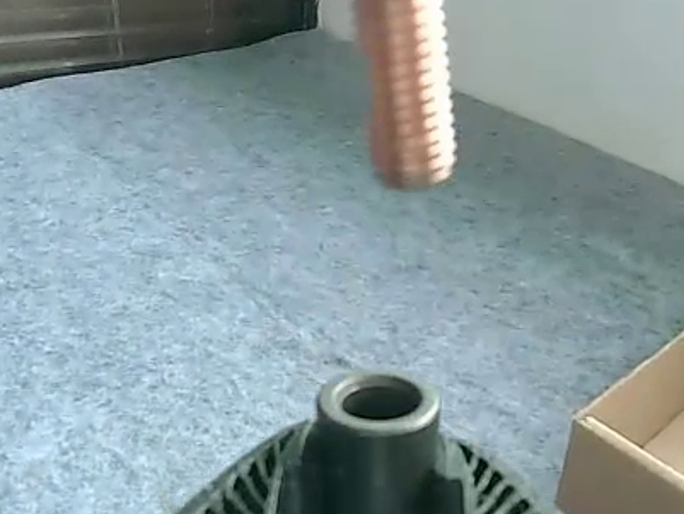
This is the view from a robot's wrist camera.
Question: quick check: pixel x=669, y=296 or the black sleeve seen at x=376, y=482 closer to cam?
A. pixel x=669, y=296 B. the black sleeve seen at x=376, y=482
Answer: B.

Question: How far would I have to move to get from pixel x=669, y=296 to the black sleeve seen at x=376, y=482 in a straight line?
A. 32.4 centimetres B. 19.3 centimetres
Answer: A.

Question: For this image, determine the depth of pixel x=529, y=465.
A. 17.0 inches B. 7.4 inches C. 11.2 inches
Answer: C.

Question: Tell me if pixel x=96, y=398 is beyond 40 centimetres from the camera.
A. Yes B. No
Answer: B.

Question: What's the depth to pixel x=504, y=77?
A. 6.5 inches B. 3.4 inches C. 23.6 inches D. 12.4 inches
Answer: C.

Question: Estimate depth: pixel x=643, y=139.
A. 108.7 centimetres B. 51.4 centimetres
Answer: B.

